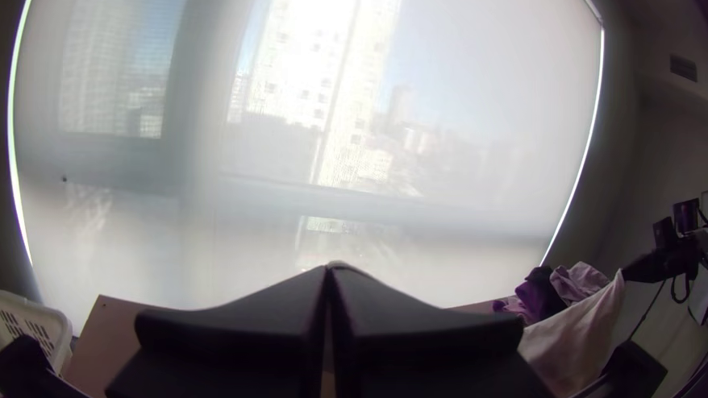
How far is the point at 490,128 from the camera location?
25.88 inches

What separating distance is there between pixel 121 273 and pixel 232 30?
58.6cm

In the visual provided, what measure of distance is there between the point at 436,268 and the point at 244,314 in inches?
30.98

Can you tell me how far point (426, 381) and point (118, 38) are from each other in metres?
0.624

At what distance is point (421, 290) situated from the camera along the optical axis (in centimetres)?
77.8

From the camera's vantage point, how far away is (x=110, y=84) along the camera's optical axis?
0.341 meters

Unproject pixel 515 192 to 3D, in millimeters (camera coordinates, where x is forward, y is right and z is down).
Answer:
(783, 519, -22)

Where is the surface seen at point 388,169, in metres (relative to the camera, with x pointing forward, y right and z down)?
(0.604, 0.075, -0.064)

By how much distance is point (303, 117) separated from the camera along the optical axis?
0.504 metres

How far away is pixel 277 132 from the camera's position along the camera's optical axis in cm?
49.7

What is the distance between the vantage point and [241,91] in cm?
44.7

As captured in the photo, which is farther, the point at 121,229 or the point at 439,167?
the point at 439,167

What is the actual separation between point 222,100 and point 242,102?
1.45 inches

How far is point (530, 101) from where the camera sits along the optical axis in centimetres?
67.0

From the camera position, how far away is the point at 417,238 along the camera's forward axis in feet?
2.295

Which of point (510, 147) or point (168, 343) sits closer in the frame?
point (168, 343)

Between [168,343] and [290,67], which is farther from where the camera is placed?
[290,67]
